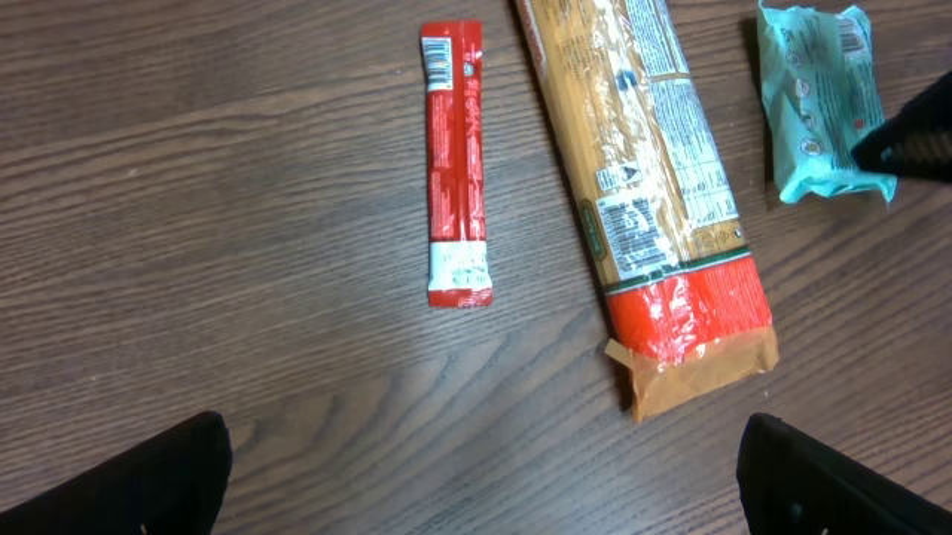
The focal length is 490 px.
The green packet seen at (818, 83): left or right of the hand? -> right
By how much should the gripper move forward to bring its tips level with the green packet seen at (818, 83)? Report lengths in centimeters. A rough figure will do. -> 22
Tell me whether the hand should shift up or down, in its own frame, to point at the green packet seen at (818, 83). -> up
